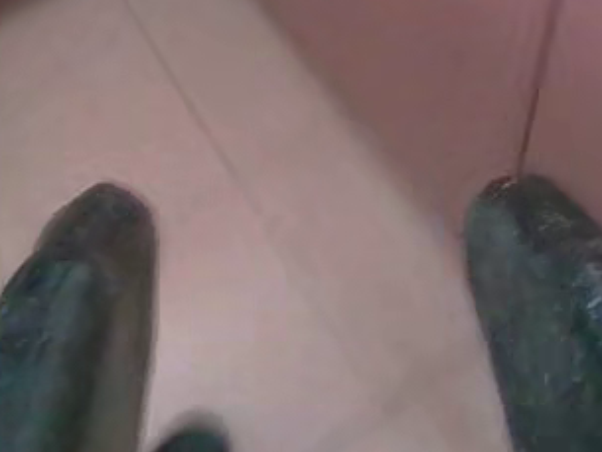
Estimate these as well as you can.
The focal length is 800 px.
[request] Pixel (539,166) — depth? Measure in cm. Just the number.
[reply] 47.9
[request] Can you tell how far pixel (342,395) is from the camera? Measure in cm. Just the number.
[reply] 78.6
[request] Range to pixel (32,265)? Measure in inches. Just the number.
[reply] 3.0
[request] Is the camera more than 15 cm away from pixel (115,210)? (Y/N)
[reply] N
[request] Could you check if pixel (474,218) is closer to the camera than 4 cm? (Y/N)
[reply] N
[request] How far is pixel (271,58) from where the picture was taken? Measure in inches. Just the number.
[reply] 37.1
